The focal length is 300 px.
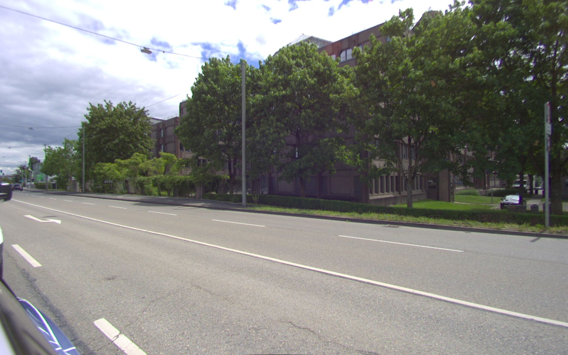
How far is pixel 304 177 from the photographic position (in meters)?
19.5

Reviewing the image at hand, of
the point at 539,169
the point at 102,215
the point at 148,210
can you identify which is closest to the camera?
the point at 102,215

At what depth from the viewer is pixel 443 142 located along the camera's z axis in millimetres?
15263

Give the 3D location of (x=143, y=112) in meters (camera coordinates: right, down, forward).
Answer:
(-22.30, -10.17, 48.27)

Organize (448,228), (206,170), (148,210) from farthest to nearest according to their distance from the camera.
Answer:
1. (206,170)
2. (148,210)
3. (448,228)

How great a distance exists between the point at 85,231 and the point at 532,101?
19.6m

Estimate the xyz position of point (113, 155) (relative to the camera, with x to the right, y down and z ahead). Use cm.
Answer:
(-2512, -311, 4456)

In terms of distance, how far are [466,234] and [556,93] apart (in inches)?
587

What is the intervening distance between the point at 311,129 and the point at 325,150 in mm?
2954

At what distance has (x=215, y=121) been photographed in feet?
79.7

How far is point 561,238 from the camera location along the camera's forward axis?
25.3ft

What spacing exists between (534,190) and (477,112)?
42.7 m

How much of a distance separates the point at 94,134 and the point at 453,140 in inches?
1827

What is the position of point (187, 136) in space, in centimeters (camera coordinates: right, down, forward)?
(-771, -327, 2466)

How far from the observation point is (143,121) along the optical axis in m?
49.3

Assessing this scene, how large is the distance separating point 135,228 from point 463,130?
56.5 feet

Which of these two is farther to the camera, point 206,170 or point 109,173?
point 109,173

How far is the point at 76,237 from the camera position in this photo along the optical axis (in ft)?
27.5

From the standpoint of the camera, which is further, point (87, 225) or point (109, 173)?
point (109, 173)

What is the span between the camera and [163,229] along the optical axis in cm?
980

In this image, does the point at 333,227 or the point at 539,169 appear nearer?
the point at 333,227

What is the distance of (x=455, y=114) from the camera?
14200 millimetres

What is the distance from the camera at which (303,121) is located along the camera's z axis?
19.6m
